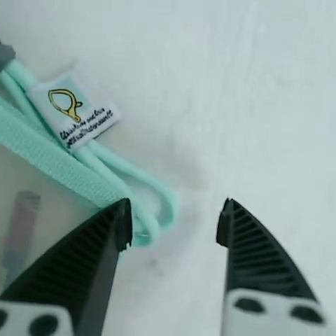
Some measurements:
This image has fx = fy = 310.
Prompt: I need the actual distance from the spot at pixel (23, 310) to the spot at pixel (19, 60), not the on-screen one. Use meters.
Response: 0.104 meters.

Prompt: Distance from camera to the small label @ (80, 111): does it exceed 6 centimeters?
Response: Yes.

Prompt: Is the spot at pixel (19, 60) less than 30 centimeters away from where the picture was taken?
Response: Yes.

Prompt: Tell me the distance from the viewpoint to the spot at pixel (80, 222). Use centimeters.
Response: 15.3 centimeters.

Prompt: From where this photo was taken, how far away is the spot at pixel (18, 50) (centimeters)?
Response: 13.3 centimeters.

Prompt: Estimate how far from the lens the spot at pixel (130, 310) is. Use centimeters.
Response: 16.1 centimeters.

